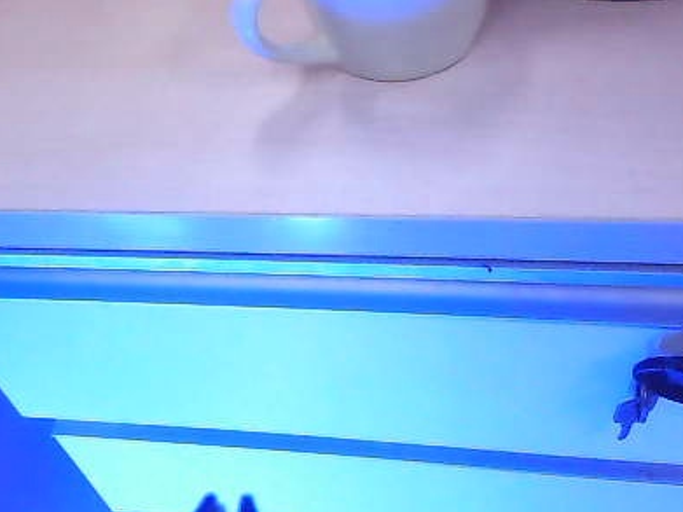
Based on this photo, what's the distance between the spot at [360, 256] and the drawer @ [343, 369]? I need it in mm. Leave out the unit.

90

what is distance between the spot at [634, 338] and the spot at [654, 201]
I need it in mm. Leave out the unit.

71

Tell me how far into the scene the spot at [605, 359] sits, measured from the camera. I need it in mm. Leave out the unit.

368

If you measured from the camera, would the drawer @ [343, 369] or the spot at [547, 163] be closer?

spot at [547, 163]

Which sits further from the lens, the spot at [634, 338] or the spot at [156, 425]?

spot at [156, 425]

